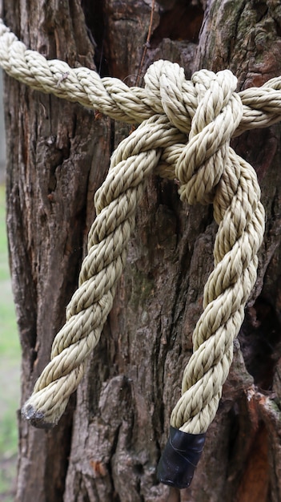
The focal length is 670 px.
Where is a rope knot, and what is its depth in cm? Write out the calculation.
Pixel: (209, 135)
Endpoints: (194, 203), (225, 70)
Apparent size = sqrt((225 - 194)^2 + (203 - 70)^2) = 137 px
Real size: about 8.8 cm
Depth = focal length * real size / apparent size = 670 * 8.8 / 137 = 43.0 cm
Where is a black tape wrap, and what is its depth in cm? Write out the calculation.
Pixel: (180, 458)
Endpoints: (170, 485), (190, 434)
Apparent size = sqrt((190 - 170)^2 + (485 - 434)^2) = 55 px
Real size: about 3.7 cm
Depth = focal length * real size / apparent size = 670 * 3.7 / 55 = 45.1 cm
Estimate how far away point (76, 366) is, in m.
0.449
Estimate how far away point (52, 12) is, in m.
0.542
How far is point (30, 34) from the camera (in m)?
0.564
